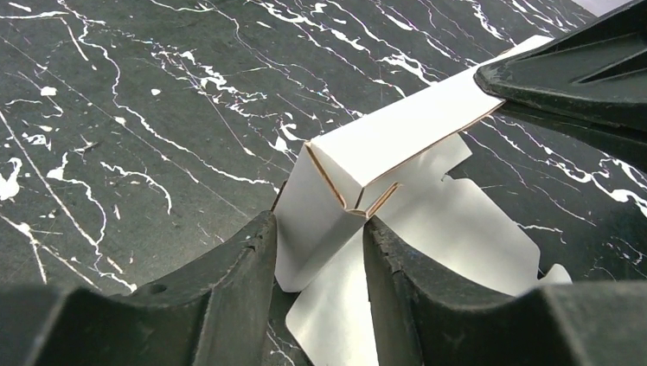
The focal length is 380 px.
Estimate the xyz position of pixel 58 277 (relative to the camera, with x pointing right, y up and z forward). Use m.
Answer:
(-0.101, -0.036, 0.142)

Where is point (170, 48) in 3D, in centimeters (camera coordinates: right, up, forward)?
(-9.2, 8.1, 22.4)

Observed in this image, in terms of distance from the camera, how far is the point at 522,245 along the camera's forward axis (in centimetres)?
23.4

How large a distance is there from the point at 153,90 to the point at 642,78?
22.4 centimetres

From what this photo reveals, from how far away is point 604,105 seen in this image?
0.137 m

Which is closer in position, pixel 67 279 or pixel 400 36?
pixel 67 279

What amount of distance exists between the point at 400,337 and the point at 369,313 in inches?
4.10

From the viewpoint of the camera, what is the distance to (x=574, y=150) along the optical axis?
1.039 ft

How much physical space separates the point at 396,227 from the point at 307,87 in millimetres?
108

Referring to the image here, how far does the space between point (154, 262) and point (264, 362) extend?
61 mm

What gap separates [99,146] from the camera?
0.576ft

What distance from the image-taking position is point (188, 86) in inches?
8.39

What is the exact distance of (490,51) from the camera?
1.191ft

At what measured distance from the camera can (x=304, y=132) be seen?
0.735ft

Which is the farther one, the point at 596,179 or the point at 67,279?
the point at 596,179

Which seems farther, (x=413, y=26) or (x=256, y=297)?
(x=413, y=26)

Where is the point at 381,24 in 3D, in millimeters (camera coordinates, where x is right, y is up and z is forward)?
(50, 137, 321)

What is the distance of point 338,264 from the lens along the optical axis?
0.184 m

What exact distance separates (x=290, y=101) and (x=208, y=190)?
3.26 inches

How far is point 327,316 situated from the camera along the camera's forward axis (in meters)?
0.169

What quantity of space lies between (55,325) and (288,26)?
0.275 m

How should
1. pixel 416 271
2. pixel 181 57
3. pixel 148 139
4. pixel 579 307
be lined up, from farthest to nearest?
pixel 181 57, pixel 148 139, pixel 416 271, pixel 579 307

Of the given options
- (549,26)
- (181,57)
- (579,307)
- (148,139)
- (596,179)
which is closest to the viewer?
(579,307)
